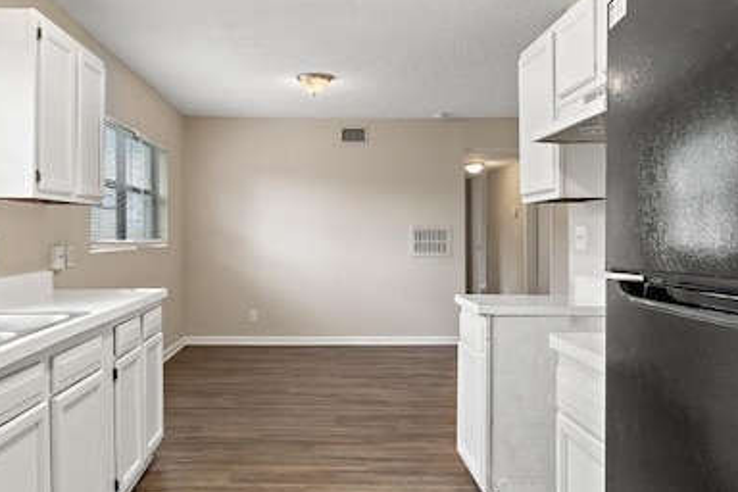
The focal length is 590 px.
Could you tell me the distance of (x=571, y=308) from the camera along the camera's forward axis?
112 inches

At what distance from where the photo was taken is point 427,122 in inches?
264

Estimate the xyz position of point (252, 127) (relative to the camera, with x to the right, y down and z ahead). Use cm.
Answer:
(-132, -133, 646)

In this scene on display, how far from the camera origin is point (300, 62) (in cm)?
436

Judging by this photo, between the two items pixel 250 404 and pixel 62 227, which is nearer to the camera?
pixel 62 227

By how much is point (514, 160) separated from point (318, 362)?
3639mm

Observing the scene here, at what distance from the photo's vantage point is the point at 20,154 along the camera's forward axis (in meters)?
2.25

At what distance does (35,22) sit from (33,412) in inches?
62.8

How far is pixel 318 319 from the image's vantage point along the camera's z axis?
6552mm

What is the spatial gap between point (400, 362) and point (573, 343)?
4184mm

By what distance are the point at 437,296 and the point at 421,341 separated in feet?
1.71

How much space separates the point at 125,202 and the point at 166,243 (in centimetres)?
104

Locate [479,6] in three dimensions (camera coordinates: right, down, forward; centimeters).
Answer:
(62, -138, 344)

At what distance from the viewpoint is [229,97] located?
17.8 feet

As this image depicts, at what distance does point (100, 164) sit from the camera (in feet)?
9.73

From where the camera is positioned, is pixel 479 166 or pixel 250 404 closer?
pixel 250 404

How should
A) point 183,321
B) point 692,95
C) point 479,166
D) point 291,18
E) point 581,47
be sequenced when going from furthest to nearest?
point 479,166
point 183,321
point 291,18
point 581,47
point 692,95

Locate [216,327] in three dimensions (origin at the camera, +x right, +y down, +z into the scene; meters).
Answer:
(-1.72, 0.91, 6.42)

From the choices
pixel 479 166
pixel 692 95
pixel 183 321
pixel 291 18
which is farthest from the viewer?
pixel 479 166

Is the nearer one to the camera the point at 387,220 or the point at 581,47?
the point at 581,47

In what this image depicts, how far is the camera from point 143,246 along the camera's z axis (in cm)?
491

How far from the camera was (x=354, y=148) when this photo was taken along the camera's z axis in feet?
21.7

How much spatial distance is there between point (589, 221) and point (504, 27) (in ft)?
4.90
